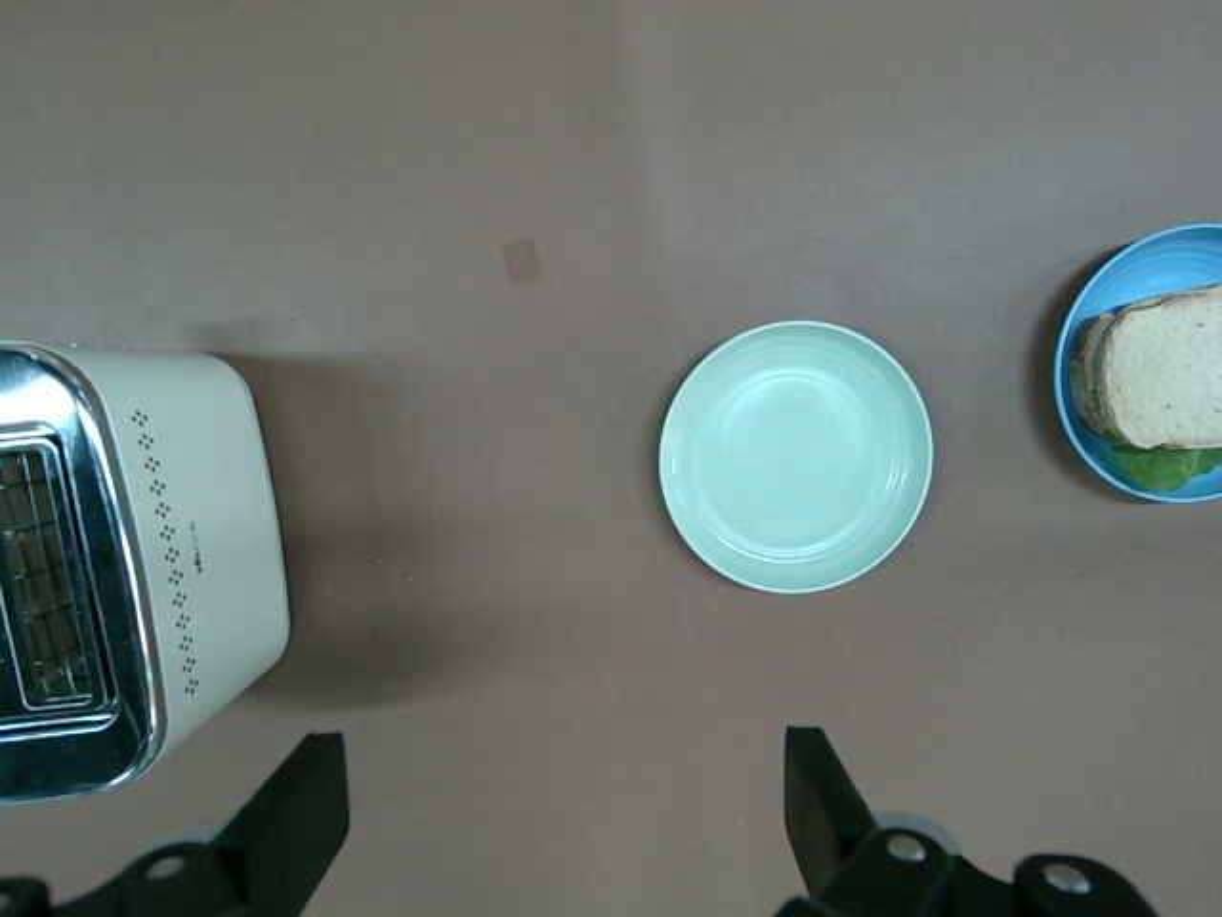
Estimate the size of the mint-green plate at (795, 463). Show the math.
Physical size ~ 19.9 cm
Edges: (796, 321), (796, 591)
Apparent size = 591 - 321 = 270 px
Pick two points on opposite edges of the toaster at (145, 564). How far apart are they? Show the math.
Physical size ~ 24.3 cm
Edges: (145, 352), (145, 768)
Apparent size = 768 - 352 = 416 px
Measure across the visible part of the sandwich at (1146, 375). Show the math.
Physical size ~ 13.4 cm
Edges: (1146, 298), (1146, 486)
Apparent size = 486 - 298 = 188 px
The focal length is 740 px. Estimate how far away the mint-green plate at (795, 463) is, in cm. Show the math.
Distance from the camera = focal length * physical size / apparent size = 740 * 19.9 / 270 = 54.5 cm
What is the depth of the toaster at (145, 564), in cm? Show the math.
Distance from the camera = focal length * physical size / apparent size = 740 * 24.3 / 416 = 43.2 cm
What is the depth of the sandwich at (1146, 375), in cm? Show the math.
Distance from the camera = focal length * physical size / apparent size = 740 * 13.4 / 188 = 52.7 cm
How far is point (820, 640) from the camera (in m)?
0.577
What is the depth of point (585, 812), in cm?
59.7
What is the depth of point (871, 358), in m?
0.537
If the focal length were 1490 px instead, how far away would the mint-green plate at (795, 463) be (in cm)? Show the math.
Distance from the camera = focal length * physical size / apparent size = 1490 * 19.9 / 270 = 109.8 cm
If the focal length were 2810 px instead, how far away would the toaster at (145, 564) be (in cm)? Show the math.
Distance from the camera = focal length * physical size / apparent size = 2810 * 24.3 / 416 = 164.1 cm
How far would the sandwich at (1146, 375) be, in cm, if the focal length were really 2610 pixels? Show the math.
Distance from the camera = focal length * physical size / apparent size = 2610 * 13.4 / 188 = 186.0 cm
